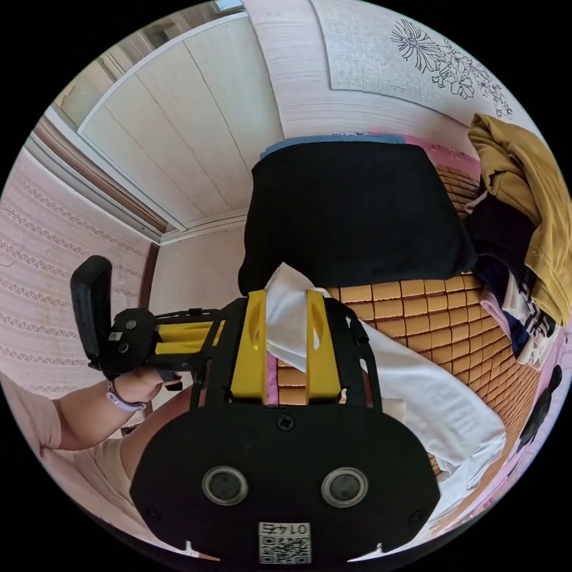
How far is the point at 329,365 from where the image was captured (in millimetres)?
68

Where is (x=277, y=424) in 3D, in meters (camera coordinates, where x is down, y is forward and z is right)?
(0.042, 0.043, -0.002)

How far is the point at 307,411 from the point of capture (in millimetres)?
46

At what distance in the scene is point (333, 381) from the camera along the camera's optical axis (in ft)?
0.202

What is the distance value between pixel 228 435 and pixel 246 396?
19mm

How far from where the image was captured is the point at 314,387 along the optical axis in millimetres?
60

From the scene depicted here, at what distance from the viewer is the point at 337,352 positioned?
7.4 cm

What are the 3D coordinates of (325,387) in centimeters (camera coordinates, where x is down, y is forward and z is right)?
(3.9, 6.0, 1.7)

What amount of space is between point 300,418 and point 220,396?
0.032m

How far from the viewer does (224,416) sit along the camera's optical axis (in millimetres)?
44

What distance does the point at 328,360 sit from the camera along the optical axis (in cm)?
7.0

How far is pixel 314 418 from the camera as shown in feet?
0.145

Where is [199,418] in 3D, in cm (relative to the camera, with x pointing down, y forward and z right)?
(4.3, 4.2, -2.8)

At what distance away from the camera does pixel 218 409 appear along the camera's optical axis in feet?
0.152
